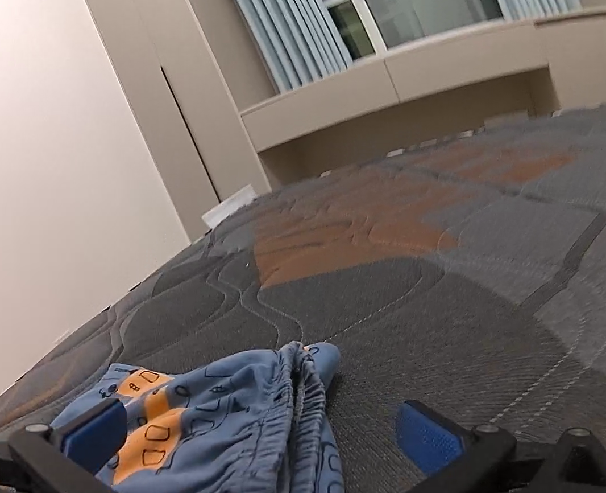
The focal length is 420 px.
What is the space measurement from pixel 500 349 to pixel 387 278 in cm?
18.2

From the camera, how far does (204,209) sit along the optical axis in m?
2.002

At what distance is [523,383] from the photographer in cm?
21.1

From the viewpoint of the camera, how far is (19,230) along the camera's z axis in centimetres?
128.7

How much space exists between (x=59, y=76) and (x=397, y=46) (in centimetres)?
168.2

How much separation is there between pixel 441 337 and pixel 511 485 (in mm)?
216

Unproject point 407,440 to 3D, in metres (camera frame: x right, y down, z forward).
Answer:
(0.033, 0.057, 0.117)

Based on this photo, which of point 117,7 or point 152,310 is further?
point 117,7

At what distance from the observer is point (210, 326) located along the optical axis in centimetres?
46.8

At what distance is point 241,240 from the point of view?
0.842 m

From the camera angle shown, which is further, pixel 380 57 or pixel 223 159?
pixel 223 159

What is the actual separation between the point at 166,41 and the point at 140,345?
1707 millimetres

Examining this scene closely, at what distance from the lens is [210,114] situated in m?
1.825

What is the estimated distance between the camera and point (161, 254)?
1895mm

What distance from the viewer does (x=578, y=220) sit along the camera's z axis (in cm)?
37.6

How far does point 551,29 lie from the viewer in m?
1.296

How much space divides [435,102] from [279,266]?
1.578 meters

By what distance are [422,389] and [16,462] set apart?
226mm

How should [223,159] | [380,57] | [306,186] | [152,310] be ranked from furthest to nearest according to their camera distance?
[223,159], [380,57], [306,186], [152,310]

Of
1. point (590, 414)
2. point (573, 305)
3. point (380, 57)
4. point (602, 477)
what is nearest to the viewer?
point (602, 477)

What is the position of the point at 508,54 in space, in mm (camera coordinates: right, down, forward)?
(798, -755, 1395)

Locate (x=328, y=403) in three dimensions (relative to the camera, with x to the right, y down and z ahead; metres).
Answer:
(0.017, 0.100, 0.262)

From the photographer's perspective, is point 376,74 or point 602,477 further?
point 376,74
